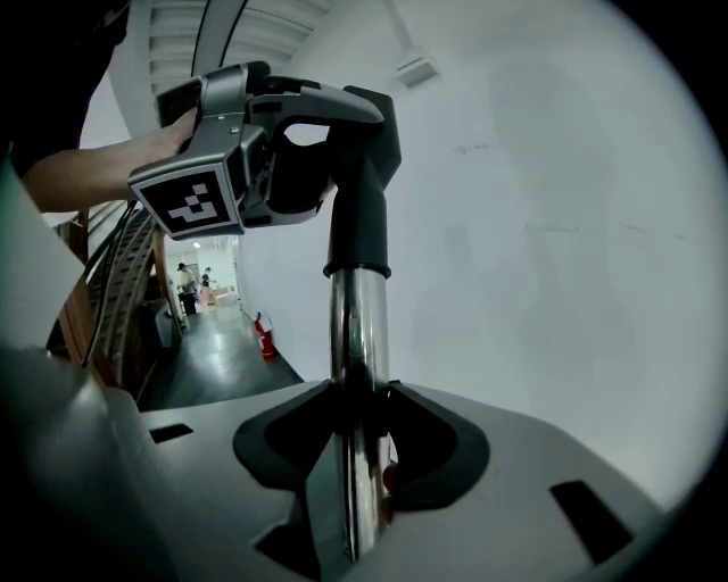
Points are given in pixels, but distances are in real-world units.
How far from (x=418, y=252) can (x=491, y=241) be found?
14.7 cm

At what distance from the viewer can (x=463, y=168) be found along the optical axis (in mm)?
245

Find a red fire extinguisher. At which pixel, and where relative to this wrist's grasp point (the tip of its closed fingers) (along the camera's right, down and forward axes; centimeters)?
(263, 335), offset (-86.8, 32.3, 124.5)

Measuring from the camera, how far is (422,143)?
11.11 inches

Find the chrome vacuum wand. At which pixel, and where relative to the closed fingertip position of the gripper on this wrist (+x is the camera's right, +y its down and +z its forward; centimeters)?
(357,340), offset (0.4, -2.6, -1.1)

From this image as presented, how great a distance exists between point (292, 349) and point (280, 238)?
2.364 ft

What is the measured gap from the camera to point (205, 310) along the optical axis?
3007mm

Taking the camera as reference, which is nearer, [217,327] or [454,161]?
[454,161]

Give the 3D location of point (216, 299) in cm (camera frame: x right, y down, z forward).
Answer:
(-319.5, 14.4, 306.2)

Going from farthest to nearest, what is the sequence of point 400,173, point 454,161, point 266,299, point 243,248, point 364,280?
point 243,248, point 266,299, point 400,173, point 454,161, point 364,280

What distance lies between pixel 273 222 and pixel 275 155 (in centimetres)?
6.0

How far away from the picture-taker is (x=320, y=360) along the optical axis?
79.9cm

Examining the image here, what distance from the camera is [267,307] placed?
4.550 ft

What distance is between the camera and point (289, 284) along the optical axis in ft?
2.978

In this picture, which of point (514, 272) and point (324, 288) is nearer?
point (514, 272)

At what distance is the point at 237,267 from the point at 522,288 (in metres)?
3.464

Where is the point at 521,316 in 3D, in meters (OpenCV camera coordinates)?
(0.267, 0.040, 0.228)

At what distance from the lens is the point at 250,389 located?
110.2cm

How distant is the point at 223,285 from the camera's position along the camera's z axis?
142.83 inches
